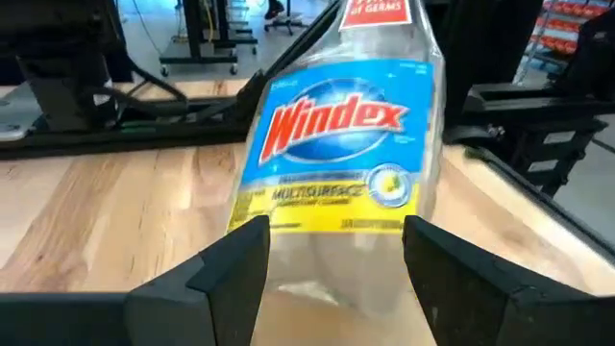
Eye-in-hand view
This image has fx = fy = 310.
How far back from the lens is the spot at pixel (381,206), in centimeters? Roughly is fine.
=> I'd estimate 11 cm.
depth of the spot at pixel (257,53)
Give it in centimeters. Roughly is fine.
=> It's 319 cm away.
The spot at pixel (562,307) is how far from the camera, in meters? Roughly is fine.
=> It's about 0.05 m away.
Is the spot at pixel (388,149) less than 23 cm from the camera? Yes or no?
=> Yes.
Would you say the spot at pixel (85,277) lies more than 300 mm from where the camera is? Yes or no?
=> No.
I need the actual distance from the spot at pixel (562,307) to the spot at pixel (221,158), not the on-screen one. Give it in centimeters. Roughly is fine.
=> Roughly 27 cm.
